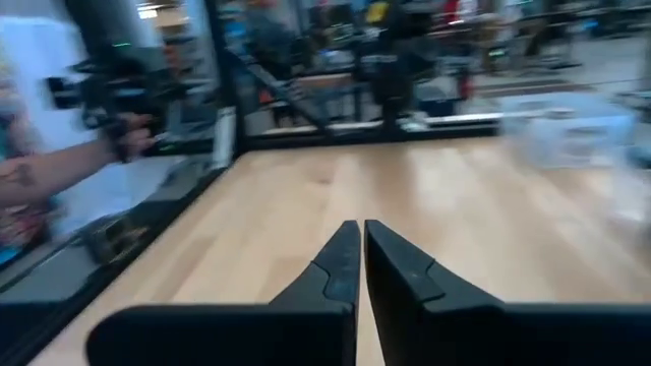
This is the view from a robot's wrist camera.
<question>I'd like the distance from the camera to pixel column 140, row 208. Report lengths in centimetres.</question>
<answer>55.1 cm</answer>
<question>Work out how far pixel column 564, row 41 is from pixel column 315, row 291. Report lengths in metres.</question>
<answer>4.989 m</answer>
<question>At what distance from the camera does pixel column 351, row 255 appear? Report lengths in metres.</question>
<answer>0.078 m</answer>
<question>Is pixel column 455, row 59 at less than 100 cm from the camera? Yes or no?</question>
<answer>Yes</answer>
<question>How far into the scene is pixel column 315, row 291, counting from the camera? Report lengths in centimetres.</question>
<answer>6.2 cm</answer>
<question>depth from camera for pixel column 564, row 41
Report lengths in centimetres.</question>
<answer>381.4 cm</answer>
